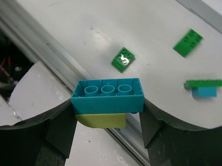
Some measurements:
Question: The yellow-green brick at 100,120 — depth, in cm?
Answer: I'd estimate 12.8cm.

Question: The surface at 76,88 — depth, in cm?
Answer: I'd estimate 13.1cm.

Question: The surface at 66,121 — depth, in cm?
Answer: I'd estimate 10.8cm.

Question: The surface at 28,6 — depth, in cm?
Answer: I'd estimate 36.7cm.

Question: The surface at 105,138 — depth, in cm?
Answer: I'd estimate 30.8cm.

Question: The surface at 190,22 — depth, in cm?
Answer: I'd estimate 29.2cm.

